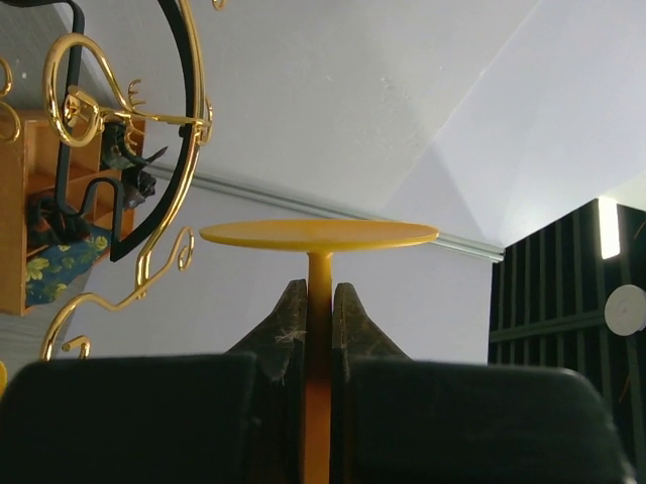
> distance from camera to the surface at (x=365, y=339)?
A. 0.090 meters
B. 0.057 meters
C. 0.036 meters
A. 0.090 meters
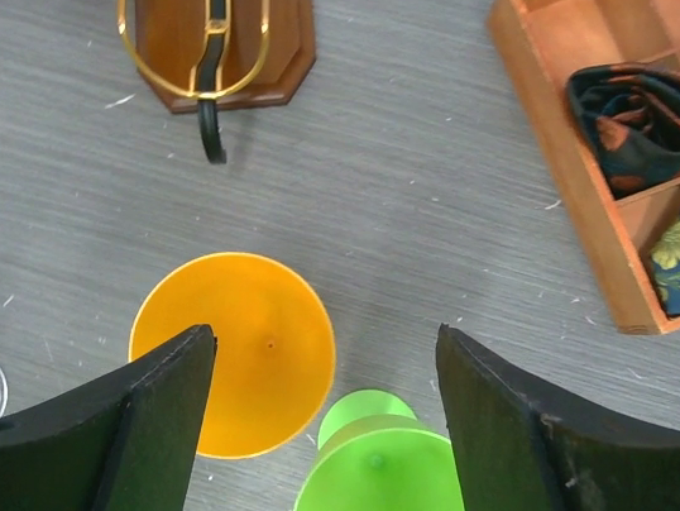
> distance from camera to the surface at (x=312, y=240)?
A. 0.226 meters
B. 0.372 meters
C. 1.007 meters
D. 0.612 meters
B. 0.372 meters
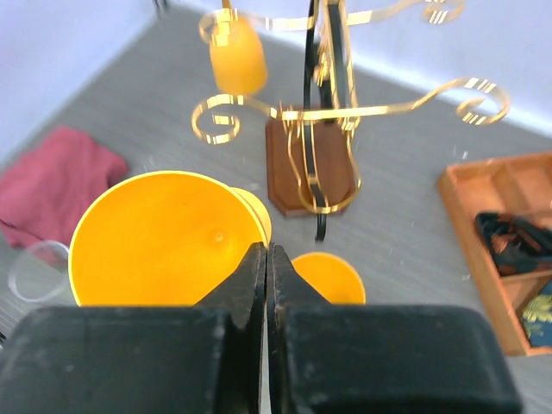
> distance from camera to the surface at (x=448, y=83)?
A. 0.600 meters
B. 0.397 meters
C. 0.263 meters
A. 0.600 meters
